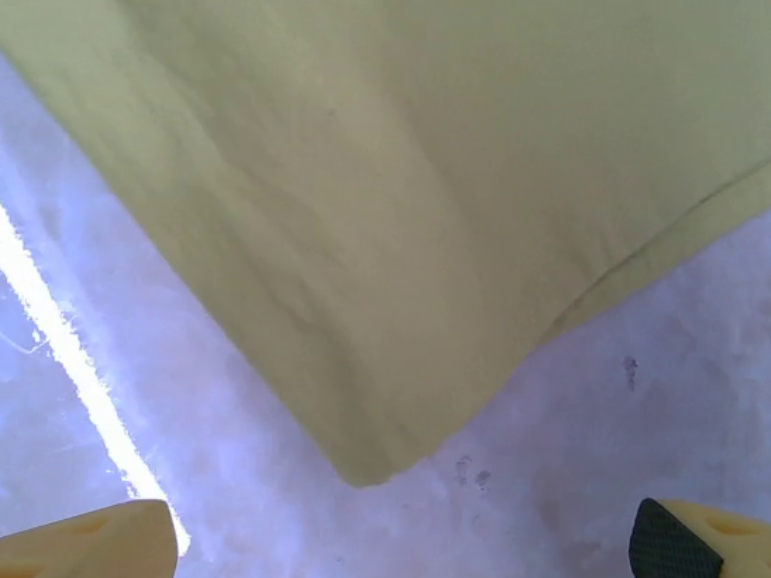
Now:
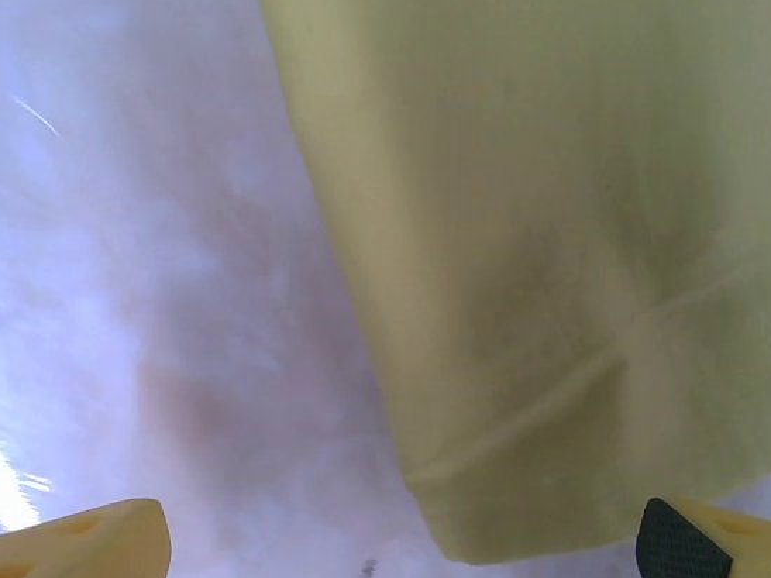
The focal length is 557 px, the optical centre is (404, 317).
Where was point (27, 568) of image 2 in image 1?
on the gripper
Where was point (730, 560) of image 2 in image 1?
on the gripper
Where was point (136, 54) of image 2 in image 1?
out of view
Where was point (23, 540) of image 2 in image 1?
on the gripper
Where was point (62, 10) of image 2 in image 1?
out of view
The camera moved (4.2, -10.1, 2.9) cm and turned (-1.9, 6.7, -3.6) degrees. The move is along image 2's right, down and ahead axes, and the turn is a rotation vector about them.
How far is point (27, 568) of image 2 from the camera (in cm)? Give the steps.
Match in image 1: it moves with the camera, so can't triangulate
Estimated depth ≈ 6.8 cm
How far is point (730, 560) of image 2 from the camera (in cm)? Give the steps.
Match in image 1: it moves with the camera, so can't triangulate
Estimated depth ≈ 7.2 cm
